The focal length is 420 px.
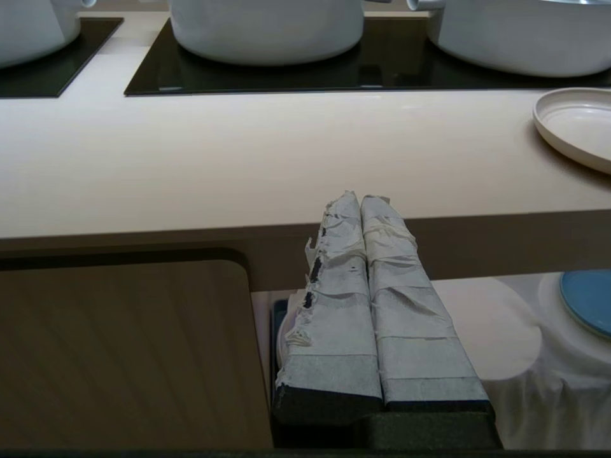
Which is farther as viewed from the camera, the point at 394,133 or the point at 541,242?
the point at 394,133

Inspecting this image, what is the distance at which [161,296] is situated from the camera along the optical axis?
41.3 cm

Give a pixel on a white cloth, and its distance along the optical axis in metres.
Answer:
(585, 382), 0.727 metres

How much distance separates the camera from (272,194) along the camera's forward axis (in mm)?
406

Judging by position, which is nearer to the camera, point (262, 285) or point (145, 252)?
point (145, 252)

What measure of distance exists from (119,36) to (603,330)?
1.037m

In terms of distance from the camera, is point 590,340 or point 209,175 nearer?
point 209,175

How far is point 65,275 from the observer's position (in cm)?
39.4

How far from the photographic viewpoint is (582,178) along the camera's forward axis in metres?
0.429

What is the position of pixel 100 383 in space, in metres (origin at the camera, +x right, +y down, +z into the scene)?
(-0.250, 0.190, 0.518)

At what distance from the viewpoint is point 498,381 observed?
708 millimetres

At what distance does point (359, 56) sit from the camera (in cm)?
68.3

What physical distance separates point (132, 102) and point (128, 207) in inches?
8.91

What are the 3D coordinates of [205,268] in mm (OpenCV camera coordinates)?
(-91, 37, 390)

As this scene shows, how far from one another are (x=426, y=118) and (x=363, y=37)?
0.308 metres

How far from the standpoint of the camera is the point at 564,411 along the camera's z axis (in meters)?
0.737

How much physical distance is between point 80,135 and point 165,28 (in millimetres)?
394

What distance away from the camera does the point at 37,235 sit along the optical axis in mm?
367
